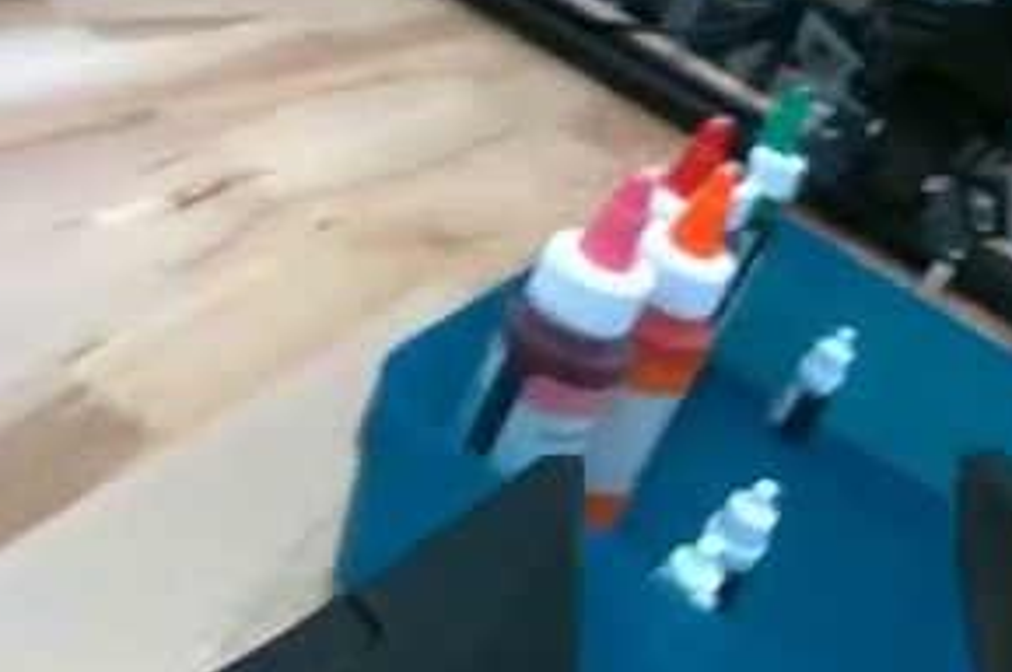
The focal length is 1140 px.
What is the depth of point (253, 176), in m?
0.437
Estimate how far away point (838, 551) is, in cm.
40.2
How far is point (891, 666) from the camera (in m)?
0.357
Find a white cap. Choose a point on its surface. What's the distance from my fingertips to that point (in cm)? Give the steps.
Where the fingertips would meet: pixel (781, 510), depth ≈ 11.0 cm
White cap: pixel (586, 295), depth ≈ 26.9 cm
Ahead = object depth - fingertip depth = 26.9 - 11.0 = 15.9 cm
Right of the fingertips ≈ -3.1 cm
Down from the fingertips ≈ -2.3 cm
Straight-line distance = √(ahead² + right² + down²) = √(15.9² + (-3.1)² + (-2.3)²) = 16.4 cm
